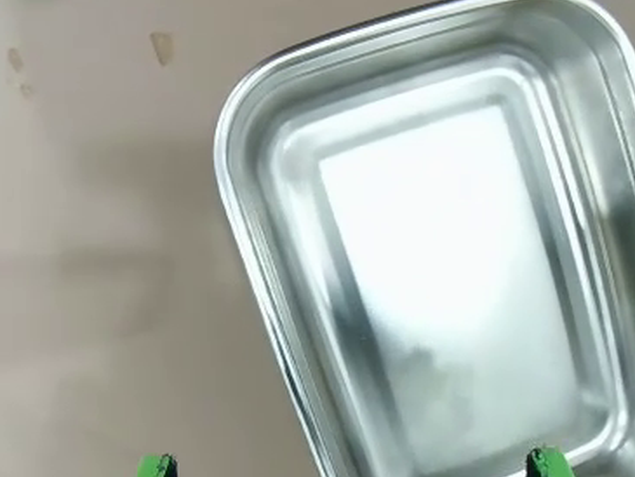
depth reading for the surface at (x=413, y=427): 23.0 cm
lens-to-surface at (x=378, y=234) distance: 22.3 cm
the surface at (x=378, y=234) to the surface at (x=25, y=180) straight line: 13.4 cm
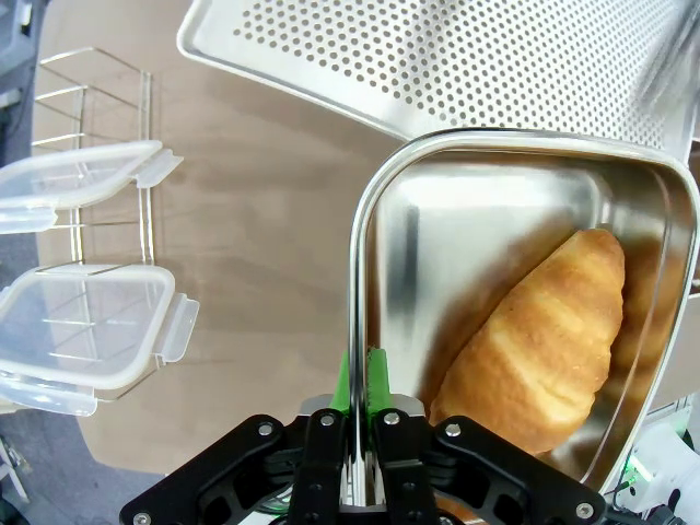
depth reading for the surface at (x=301, y=385): 38.7 cm
lens-to-surface at (x=226, y=245) distance: 36.4 cm
the surface at (x=125, y=338) to the surface at (x=301, y=385) straight line: 18.6 cm
